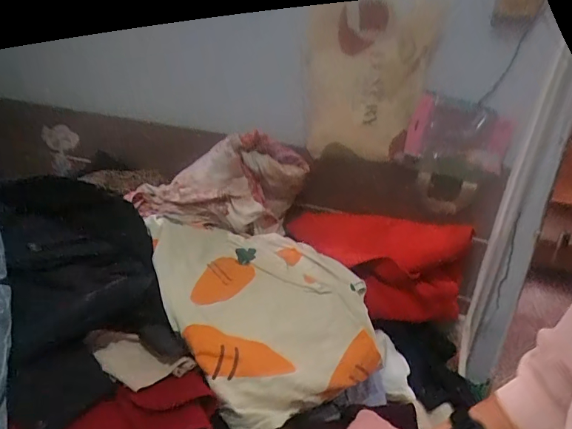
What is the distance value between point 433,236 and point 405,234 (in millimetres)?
68

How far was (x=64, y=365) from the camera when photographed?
2.033ft

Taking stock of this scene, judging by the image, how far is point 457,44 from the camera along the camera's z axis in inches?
41.47

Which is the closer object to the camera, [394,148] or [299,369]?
[299,369]

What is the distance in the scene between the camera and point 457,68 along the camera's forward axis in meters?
1.067

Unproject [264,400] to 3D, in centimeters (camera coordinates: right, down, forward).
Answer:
(-3.4, 29.7, 70.1)

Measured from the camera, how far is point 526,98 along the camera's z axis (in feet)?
3.452

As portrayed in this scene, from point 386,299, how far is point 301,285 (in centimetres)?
26.9

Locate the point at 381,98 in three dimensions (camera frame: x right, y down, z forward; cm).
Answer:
(23.1, -28.0, 106.4)

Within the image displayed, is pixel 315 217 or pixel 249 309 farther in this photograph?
pixel 315 217

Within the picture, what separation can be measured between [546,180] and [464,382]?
1.847 ft

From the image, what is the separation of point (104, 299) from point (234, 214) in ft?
1.435

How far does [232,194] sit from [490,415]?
80.8 centimetres

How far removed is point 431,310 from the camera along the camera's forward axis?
1.095m

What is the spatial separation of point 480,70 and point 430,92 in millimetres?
125

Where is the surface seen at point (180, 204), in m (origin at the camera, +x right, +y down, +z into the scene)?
(-0.273, -0.026, 1.134)

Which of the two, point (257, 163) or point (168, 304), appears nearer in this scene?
point (168, 304)

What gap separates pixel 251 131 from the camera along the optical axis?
1.106m

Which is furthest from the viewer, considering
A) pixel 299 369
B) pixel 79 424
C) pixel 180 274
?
pixel 180 274

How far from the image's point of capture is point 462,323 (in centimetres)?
111.8

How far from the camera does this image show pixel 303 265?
3.052 feet

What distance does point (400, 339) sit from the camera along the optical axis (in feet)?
3.564

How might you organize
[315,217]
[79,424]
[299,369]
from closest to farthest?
[79,424], [299,369], [315,217]
